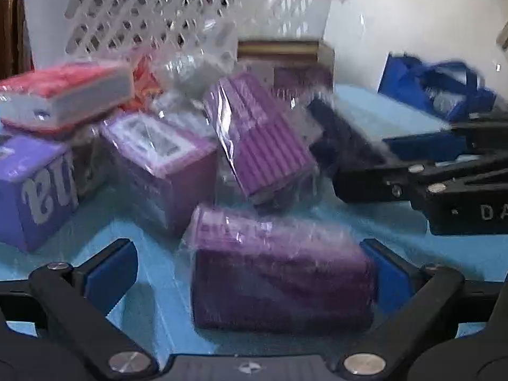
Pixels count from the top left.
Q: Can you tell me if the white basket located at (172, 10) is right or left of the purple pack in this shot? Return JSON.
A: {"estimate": "left"}
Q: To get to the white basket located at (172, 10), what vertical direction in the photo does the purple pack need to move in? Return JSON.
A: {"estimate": "up"}
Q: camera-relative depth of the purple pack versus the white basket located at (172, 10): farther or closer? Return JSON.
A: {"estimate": "closer"}
